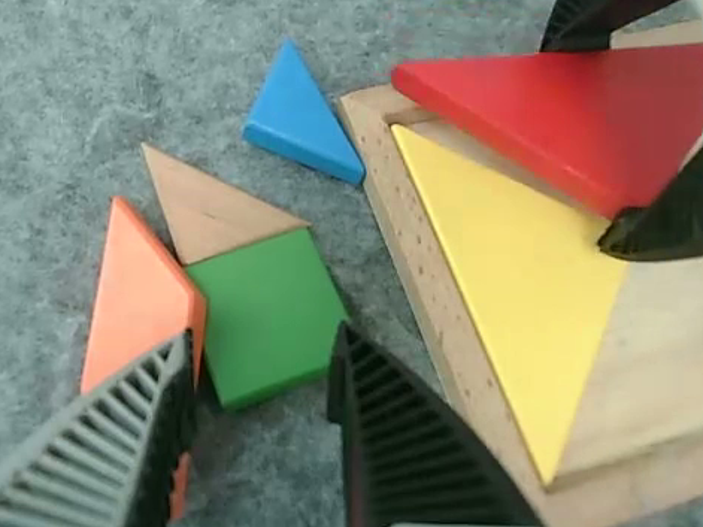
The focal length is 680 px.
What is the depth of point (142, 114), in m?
0.18
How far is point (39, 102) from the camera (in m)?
0.18
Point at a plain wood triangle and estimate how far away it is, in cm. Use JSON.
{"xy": [214, 203], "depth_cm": 16.6}
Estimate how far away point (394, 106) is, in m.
0.18
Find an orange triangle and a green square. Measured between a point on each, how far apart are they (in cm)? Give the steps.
Orange triangle: pixel (139, 291), depth ≈ 15.0 cm
Green square: pixel (264, 317), depth ≈ 15.3 cm
Offset across the image ≈ 2.8 cm
Depth offset = 15.3 − 15.0 = 0.3 cm
Distance = √(offset across the image² + depth offset²) = √(2.8² + 0.3²) = 2.8 cm
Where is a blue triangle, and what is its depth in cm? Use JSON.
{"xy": [302, 121], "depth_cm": 17.5}
